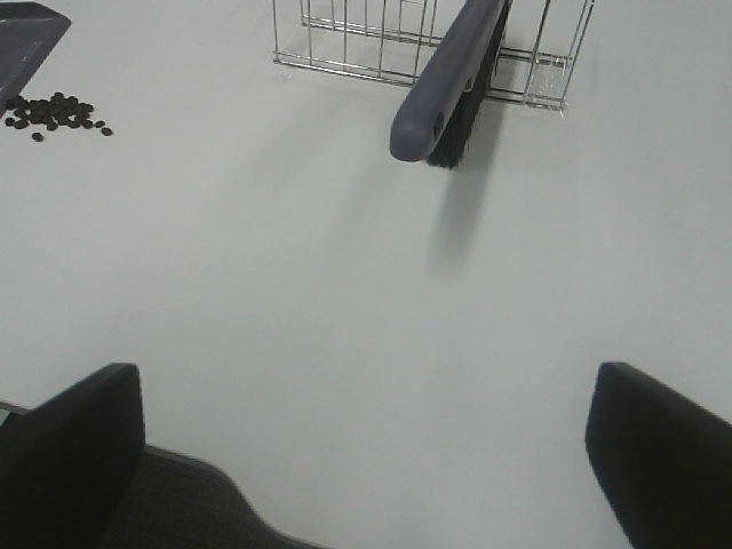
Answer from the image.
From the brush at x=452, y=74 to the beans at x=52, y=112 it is 37.3 centimetres.
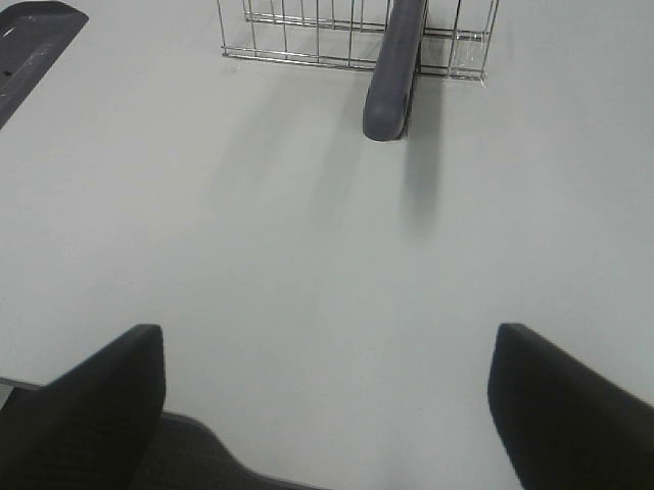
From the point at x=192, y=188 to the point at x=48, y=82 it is 23.8 centimetres.
